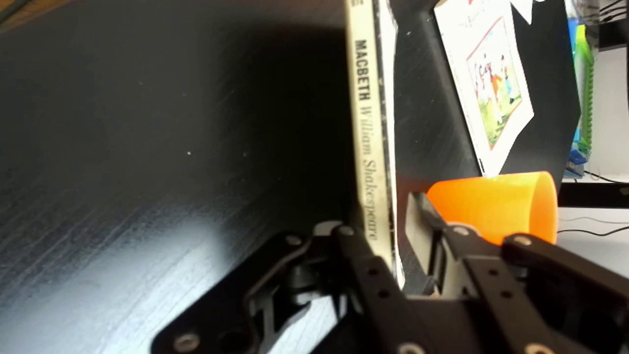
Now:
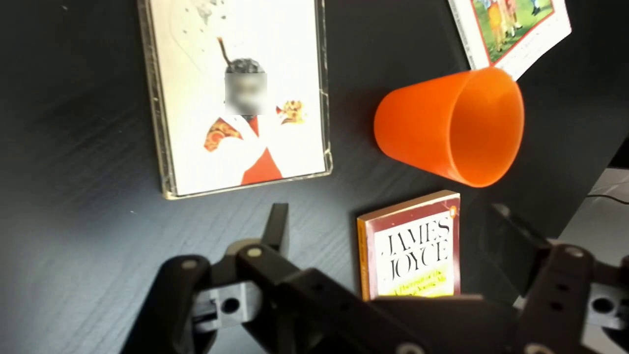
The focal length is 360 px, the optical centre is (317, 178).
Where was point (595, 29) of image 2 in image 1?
[538, 109]
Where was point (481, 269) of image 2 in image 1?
hidden
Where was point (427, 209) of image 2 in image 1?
hidden
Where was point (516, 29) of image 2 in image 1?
[502, 118]
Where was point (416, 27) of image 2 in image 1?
[442, 125]
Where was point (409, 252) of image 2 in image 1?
hidden
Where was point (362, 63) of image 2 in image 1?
[410, 163]
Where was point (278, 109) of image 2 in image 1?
hidden
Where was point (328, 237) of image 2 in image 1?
hidden
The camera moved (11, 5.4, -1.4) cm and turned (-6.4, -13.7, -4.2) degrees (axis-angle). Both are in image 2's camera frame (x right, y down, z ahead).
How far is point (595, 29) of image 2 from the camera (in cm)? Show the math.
In image 1: (538, 109)
Lens distortion: small
Without the rotation = (538, 109) rotated by (6.4, 13.7, 4.2) degrees = (698, 70)
Shift in x = 698 - 595 = 103 px
Pixels from centre = 698 - 317 = 381 px
Depth = (focal length * move right - pixels from centre * move ahead) / shift = (360 * 11 - 381 * (-1.4)) / 103 = (3960 - (-533.4)) / 103 = 4493.4 / 103 = 43.6 cm
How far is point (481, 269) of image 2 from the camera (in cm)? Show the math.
In image 1: hidden, so can't triangulate
Estimated depth ≈ 39.1 cm
